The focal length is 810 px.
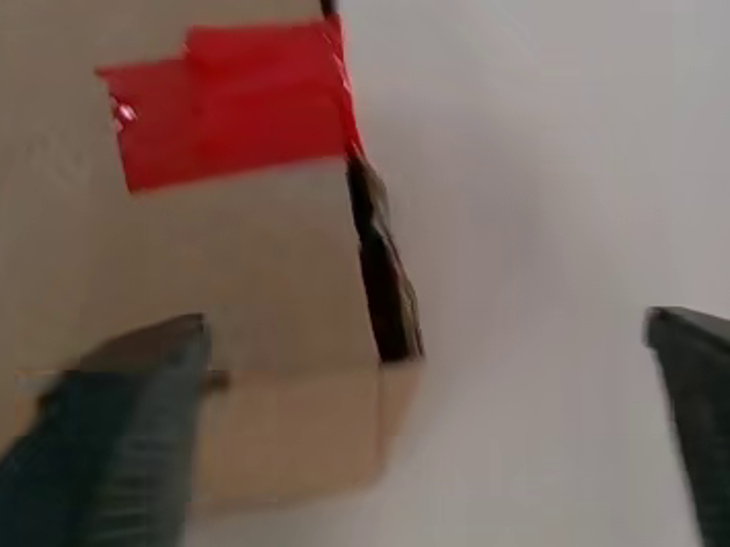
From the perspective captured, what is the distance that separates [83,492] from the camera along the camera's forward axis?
6.3 centimetres

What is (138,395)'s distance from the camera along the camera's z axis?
0.242 feet

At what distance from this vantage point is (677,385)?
9.4cm

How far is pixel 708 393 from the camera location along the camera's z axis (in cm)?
8.5

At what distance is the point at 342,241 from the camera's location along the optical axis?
0.484ft

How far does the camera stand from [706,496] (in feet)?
0.280

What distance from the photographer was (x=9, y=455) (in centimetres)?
6.7

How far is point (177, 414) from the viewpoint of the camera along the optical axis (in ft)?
0.283
